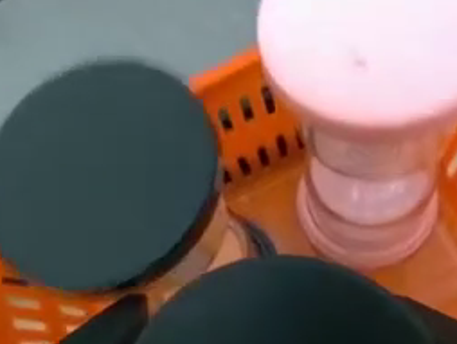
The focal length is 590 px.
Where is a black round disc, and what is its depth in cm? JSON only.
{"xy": [99, 177], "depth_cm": 10.0}
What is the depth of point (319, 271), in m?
0.077
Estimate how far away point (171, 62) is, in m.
1.273
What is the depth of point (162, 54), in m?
1.283
